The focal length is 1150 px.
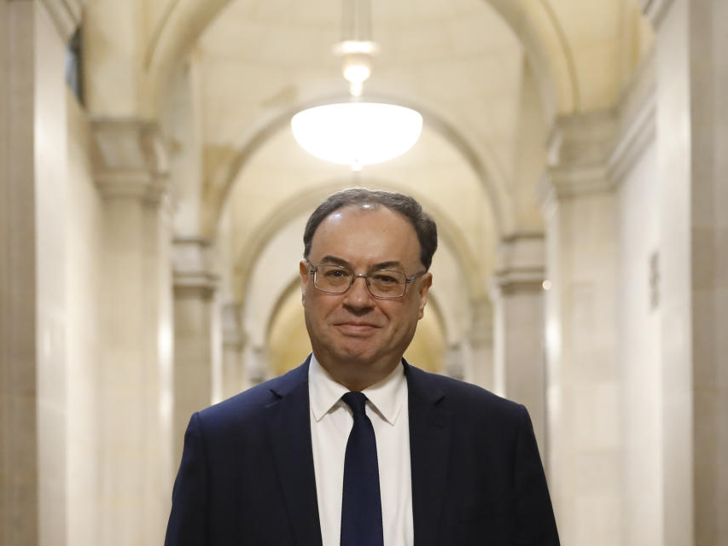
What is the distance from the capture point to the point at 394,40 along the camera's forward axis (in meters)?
16.3

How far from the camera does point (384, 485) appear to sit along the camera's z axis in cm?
245

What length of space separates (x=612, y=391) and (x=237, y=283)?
11.5 metres

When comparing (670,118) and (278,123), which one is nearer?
(670,118)

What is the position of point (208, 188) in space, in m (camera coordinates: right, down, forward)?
(-2.05, -1.11, 15.19)

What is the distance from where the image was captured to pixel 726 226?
5.11 metres

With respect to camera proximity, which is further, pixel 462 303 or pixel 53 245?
pixel 462 303

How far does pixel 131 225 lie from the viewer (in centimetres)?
1035

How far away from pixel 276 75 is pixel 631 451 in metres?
8.36

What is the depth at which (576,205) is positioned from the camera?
10431 mm

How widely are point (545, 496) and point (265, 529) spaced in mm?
617

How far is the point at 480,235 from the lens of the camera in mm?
20816

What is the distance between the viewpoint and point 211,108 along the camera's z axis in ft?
50.5

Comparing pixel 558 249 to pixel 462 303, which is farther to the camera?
pixel 462 303

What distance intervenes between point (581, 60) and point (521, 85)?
4974 millimetres

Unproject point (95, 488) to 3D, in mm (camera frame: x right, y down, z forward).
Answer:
(-2289, 1835, 9793)

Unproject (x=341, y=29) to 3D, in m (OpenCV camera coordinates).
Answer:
(-0.31, -3.39, 16.01)

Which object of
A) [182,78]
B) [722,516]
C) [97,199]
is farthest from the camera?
[182,78]

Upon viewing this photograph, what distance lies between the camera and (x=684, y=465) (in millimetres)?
5251

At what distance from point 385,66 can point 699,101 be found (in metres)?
11.4

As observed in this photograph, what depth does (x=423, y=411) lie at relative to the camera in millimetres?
2519

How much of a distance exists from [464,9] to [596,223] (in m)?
6.36

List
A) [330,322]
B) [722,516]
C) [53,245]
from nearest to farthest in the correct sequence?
1. [330,322]
2. [722,516]
3. [53,245]
